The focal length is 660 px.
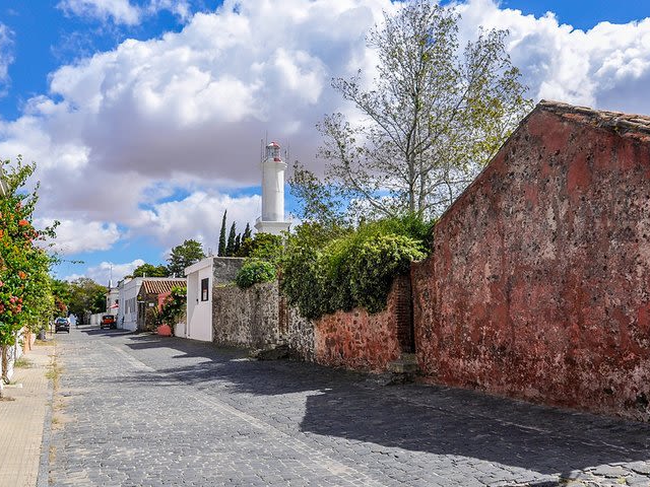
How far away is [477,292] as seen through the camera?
11.5 m

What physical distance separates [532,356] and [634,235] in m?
2.61

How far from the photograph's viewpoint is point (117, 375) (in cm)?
1603

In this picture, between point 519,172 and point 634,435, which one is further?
point 519,172

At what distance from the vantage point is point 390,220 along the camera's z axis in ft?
49.2

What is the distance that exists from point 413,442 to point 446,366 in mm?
4927

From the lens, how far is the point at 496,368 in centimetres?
1096

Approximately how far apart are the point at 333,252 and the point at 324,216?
2.25m

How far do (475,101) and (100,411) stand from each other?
1221 centimetres

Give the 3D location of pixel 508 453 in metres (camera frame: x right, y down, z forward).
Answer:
(1.89, 2.17, 6.83)

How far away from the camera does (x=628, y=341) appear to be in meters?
8.43

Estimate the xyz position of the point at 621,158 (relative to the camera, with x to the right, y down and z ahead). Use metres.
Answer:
(3.88, -1.11, 8.71)

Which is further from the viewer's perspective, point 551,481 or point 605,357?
point 605,357

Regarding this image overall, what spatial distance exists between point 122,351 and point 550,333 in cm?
1960

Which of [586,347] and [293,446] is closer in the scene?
[293,446]

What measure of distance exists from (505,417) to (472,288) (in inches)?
123

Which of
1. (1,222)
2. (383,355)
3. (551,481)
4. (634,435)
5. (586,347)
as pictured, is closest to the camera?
(551,481)

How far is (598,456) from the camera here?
655 cm

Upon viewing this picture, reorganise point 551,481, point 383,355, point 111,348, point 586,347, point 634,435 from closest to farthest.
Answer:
1. point 551,481
2. point 634,435
3. point 586,347
4. point 383,355
5. point 111,348

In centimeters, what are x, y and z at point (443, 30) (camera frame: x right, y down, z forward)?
(316, -569, 1766)

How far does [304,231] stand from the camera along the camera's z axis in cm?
1865

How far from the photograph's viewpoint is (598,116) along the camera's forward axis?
30.4 ft

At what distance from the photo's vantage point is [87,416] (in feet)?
32.4
